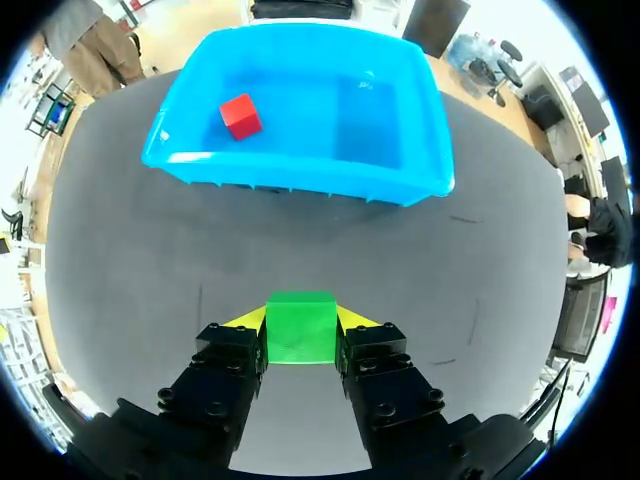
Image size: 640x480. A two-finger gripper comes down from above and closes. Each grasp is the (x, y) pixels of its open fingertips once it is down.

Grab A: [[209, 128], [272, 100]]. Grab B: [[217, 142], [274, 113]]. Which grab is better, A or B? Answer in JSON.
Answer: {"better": "B", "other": "blocked"}

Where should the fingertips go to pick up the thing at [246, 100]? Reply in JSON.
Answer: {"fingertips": [[220, 134], [267, 111]]}

